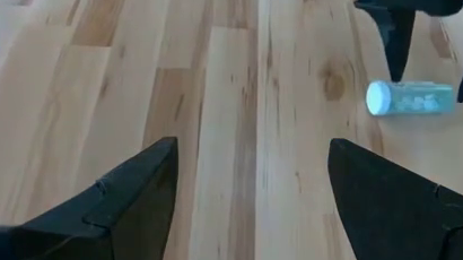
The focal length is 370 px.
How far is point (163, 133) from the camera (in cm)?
28.4
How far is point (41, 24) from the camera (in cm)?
34.2
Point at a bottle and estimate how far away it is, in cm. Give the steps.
Pixel: (407, 98)
Opposite edges: (366, 98), (454, 98)
Apparent size = 454 − 366 = 88 px
True size ≈ 7.0 cm
Distance from the camera = focal length × true size / apparent size = 370 × 7.0 / 88 = 29.4 cm
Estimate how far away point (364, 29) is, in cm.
34.5
